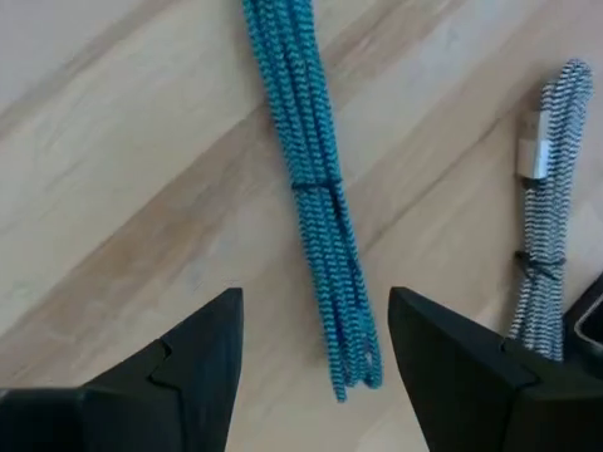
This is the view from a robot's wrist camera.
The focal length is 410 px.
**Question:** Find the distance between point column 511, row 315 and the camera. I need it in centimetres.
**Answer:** approx. 20.1cm

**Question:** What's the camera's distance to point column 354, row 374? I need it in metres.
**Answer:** approx. 0.148m

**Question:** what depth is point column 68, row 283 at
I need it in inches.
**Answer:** approx. 4.8in

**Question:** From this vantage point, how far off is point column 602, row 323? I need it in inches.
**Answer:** approx. 8.2in

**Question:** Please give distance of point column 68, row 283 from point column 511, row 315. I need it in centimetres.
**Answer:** approx. 19.3cm

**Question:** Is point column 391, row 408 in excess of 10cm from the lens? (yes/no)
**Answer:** yes

